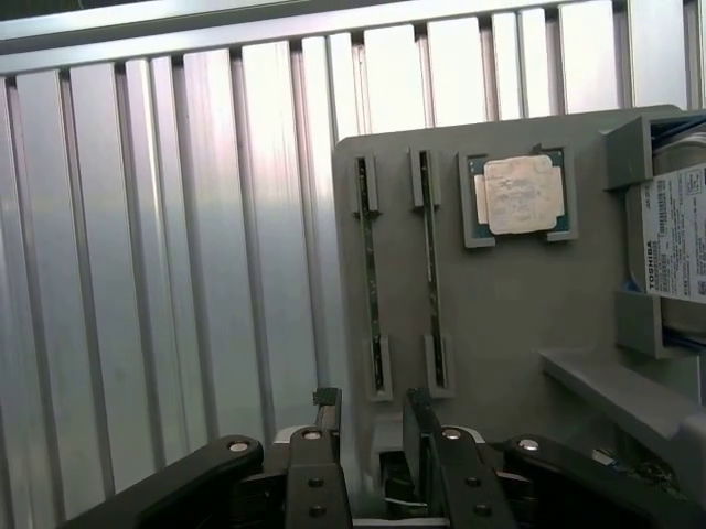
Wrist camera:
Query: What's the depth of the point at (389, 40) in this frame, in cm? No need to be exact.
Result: Looks like 27 cm.
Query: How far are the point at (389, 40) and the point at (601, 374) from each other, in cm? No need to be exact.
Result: Somewhere around 23 cm.
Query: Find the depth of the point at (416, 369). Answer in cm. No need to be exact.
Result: Roughly 27 cm from the viewpoint.
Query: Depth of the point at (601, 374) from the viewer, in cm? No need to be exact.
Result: It's 22 cm away.
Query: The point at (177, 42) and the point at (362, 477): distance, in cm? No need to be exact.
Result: Straight line: 31 cm.
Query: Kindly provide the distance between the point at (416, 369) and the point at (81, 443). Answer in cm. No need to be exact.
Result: I get 24 cm.
